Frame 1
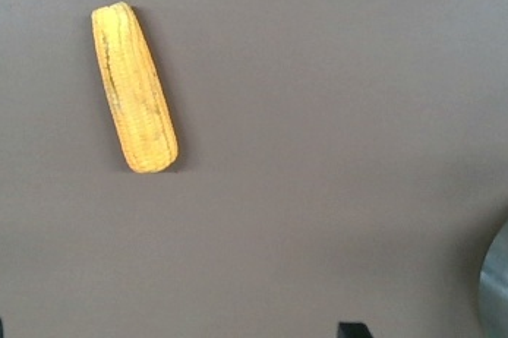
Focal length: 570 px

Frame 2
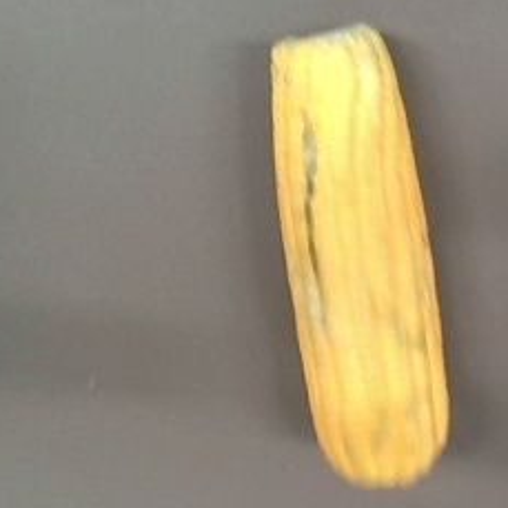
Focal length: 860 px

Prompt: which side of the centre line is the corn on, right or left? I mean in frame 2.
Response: right

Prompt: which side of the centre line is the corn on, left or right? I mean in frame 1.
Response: left

